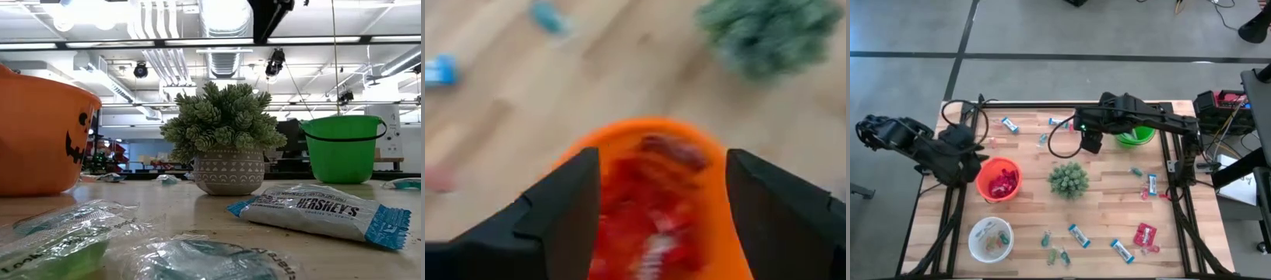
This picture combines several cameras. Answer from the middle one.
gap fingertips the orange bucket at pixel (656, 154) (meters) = 0.227
